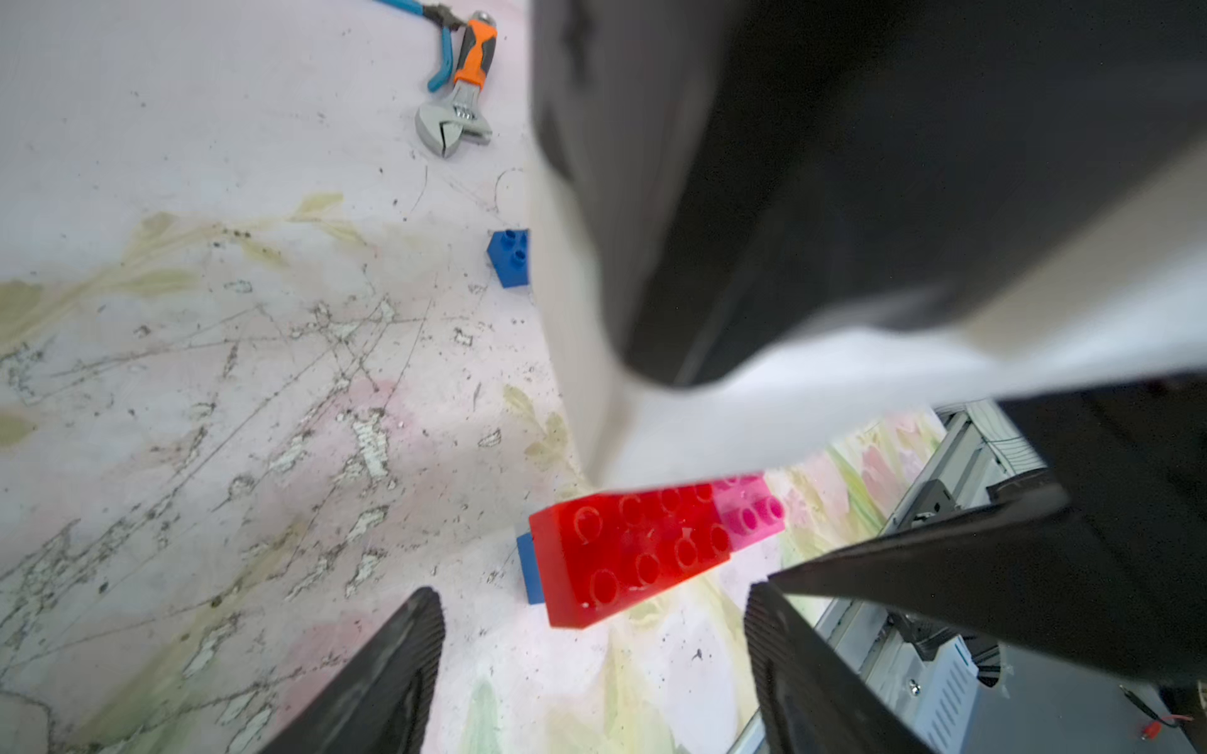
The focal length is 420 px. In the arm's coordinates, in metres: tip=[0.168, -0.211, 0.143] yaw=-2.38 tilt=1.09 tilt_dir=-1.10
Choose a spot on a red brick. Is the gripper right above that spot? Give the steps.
Red brick: at (627, 554)
Spot straight below the gripper: (455, 624)
Gap right in the picture ≈ 0.023 m
Gap up in the picture ≈ 0.014 m
Picture right, in the arm's axes = (cos(yaw), sin(yaw)) = (cos(-2.38), sin(-2.38)) = (-0.724, -0.690)
Picture up, in the arm's axes = (-sin(yaw), cos(yaw)) = (0.690, -0.724)
Move = gap right × picture right + gap up × picture up = 0.023 × (-0.724, -0.690) + 0.014 × (0.690, -0.724) = (-0.007, -0.026) m
Target = tip + move = (0.168, -0.211) + (-0.007, -0.026) = (0.161, -0.237) m
Length of the move = √((-0.007)² + (-0.026)²) = 0.027 m
Lined up (within 0.02 m)? 0.027 ≥ 0.02, so no
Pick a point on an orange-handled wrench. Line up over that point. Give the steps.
Orange-handled wrench: at (461, 111)
Spot straight below the gripper: (455, 624)
Gap right in the picture ≈ -0.053 m
Gap up in the picture ≈ 0.327 m
Picture right, in the arm's axes = (cos(yaw), sin(yaw)) = (cos(-2.38), sin(-2.38)) = (-0.724, -0.690)
Picture up, in the arm's axes = (-sin(yaw), cos(yaw)) = (0.690, -0.724)
Move = gap right × picture right + gap up × picture up = -0.053 × (-0.724, -0.690) + 0.327 × (0.690, -0.724) = (0.264, -0.200) m
Target = tip + move = (0.168, -0.211) + (0.264, -0.200) = (0.432, -0.411) m
Length of the move = √(0.264² + (-0.200)²) = 0.331 m
Lined up before the move (within 0.02 m)? 0.331 ≥ 0.02, so no
